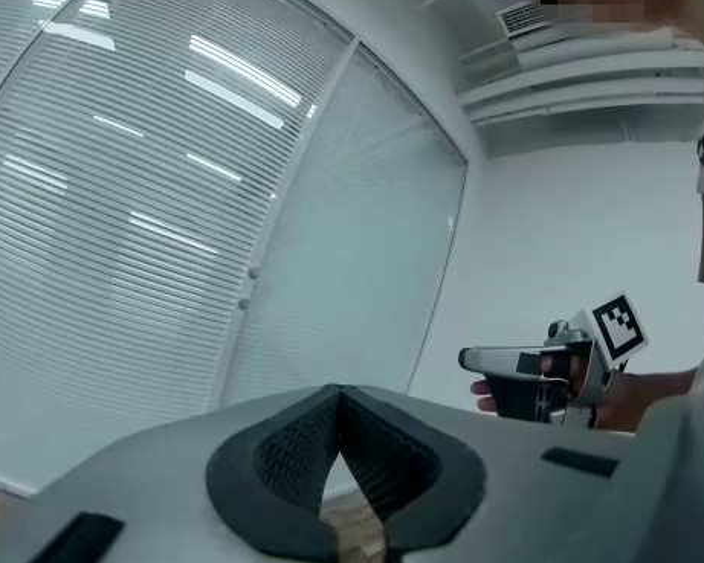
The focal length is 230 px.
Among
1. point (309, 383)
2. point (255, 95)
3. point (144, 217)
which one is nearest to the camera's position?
point (144, 217)

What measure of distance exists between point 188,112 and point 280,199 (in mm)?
443

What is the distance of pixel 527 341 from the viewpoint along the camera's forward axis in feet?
3.85

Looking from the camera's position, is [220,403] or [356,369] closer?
[220,403]

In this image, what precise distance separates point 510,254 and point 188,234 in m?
1.78

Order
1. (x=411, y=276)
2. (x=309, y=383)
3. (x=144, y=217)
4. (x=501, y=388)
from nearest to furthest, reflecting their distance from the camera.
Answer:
(x=501, y=388), (x=144, y=217), (x=309, y=383), (x=411, y=276)

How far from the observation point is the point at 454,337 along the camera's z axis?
1.44 meters

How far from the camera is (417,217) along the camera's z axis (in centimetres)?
128.9

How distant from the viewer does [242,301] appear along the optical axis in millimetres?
739

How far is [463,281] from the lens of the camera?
154.4 cm

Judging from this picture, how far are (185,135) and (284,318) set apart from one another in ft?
2.43

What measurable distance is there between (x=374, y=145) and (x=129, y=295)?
3.890 ft

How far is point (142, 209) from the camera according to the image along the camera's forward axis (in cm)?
51.9

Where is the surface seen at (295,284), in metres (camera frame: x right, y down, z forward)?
(-0.219, 0.013, 0.876)

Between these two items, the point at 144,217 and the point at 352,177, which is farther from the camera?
the point at 352,177

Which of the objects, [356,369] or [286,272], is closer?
[286,272]

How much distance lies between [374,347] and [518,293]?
97.1 centimetres

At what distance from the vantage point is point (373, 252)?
1.10m

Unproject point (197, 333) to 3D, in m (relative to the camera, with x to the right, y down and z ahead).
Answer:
(-0.511, 0.178, 0.667)

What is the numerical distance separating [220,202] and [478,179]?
6.293 ft

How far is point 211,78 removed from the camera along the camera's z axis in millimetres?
556

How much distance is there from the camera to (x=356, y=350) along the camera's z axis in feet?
3.67

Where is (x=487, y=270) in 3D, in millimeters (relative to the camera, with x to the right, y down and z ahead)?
(931, -68, 1470)
